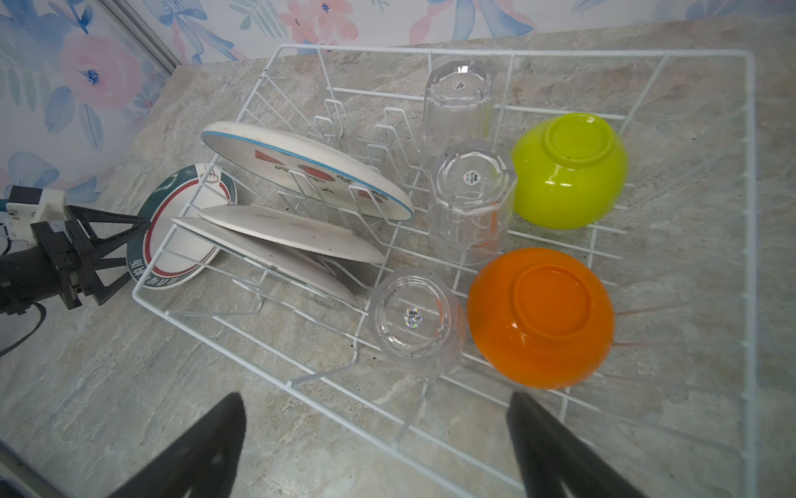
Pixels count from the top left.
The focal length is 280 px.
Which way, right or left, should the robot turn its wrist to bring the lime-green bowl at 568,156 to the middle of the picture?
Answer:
right
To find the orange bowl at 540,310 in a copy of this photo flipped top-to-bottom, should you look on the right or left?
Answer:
right
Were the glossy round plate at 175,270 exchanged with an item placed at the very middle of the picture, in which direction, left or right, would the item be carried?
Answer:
left
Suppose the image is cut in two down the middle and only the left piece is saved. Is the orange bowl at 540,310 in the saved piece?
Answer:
no
